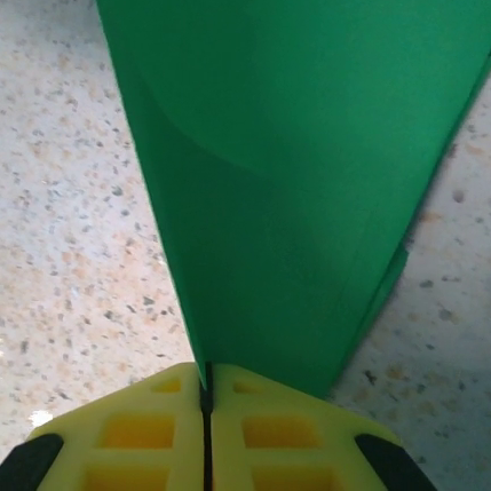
> Left or right: which way must the jaws travel to line up with the green sheet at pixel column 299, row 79? Answer in a sentence.
That's right.
> Gripper-frame vertical error to the green sheet in mm? Roughly is fine. Answer in a sentence.
Go 56 mm up.
